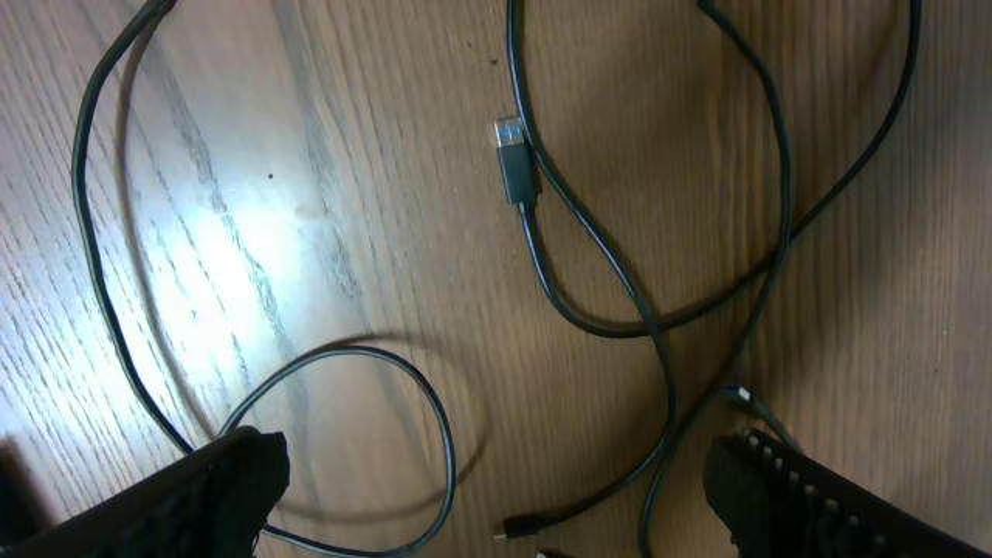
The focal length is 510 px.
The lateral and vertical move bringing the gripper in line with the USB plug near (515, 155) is 1 centimeter right and 2 centimeters up.
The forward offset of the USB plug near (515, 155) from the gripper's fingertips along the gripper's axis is 17 centimeters.
